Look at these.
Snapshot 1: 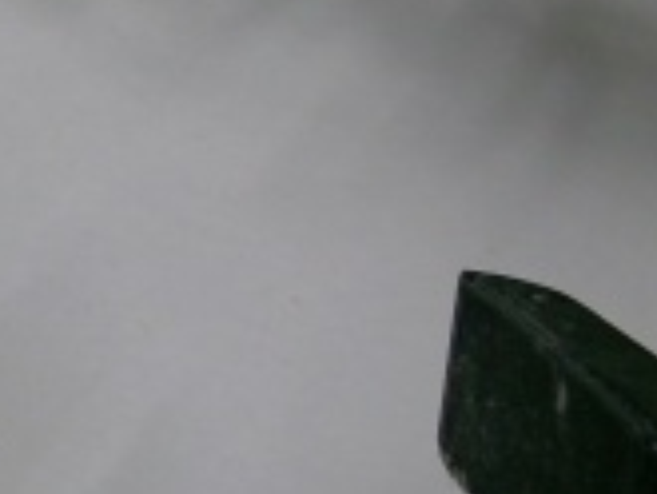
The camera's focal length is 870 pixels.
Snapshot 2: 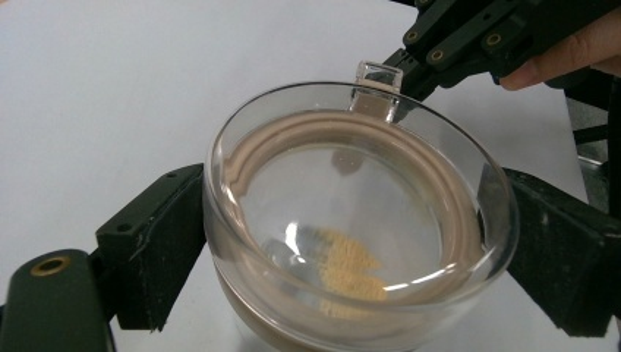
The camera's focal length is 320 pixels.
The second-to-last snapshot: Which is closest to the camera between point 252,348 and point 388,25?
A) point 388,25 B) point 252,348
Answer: B)
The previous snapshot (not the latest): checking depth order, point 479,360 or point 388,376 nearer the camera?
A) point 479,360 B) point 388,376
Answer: A)
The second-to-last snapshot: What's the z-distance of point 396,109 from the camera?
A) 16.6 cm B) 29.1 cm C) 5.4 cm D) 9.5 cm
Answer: B)
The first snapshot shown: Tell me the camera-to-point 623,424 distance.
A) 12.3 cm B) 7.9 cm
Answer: B)
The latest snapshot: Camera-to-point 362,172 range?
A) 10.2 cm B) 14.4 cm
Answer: A)
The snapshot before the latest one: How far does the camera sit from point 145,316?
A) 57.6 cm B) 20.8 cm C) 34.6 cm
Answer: B)
